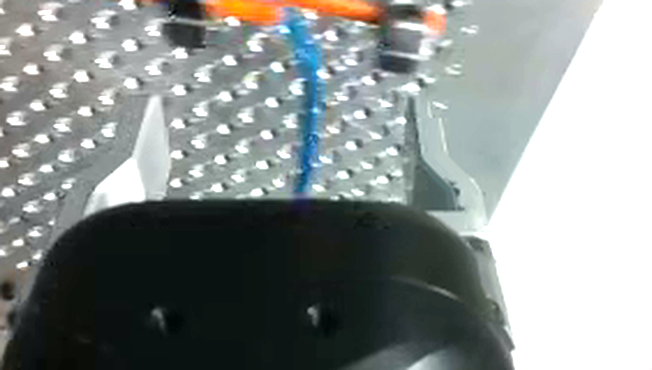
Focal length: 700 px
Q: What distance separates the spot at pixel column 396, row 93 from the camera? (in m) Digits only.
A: 0.31
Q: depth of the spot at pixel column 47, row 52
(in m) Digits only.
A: 0.29
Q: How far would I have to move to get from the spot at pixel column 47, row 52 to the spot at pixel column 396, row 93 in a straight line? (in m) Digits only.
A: 0.15
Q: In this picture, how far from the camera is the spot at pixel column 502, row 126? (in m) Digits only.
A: 0.33
